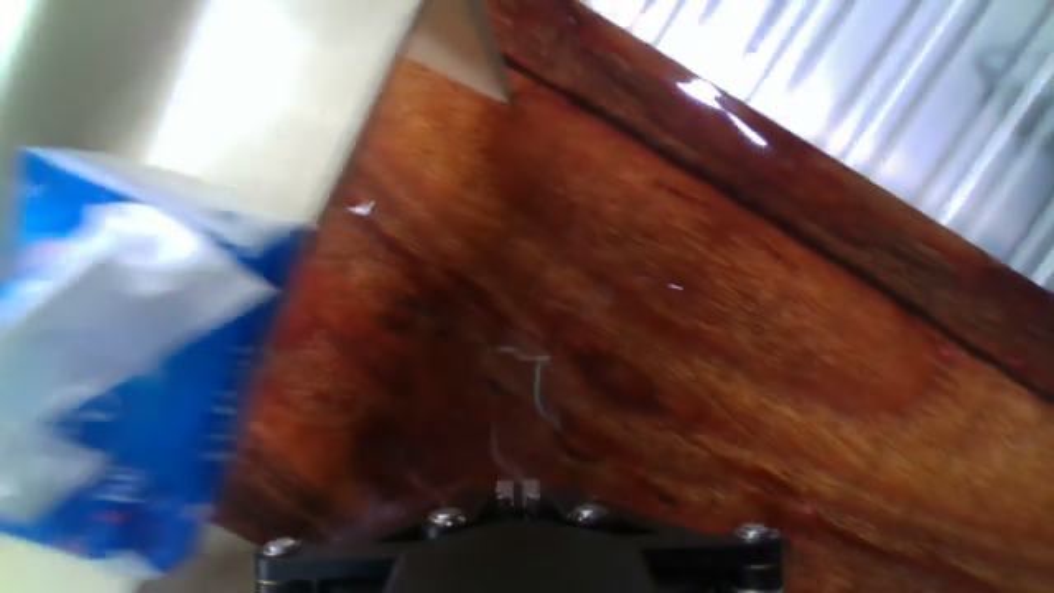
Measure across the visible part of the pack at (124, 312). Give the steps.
Physical size ~ 13.0 cm
Endpoints: (49, 544), (167, 184)
Size in the image = sqrt((167 - 49)**2 + (544 - 184)**2) = 379 px
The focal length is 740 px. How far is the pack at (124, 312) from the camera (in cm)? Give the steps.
Depth = focal length * physical size / size in the image = 740 * 13.0 / 379 = 25.4 cm
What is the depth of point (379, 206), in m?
0.559
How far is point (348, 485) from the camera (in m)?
0.563
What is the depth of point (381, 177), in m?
0.558
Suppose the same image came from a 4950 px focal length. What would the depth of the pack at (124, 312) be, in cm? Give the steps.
Depth = focal length * physical size / size in the image = 4950 * 13.0 / 379 = 169.8 cm
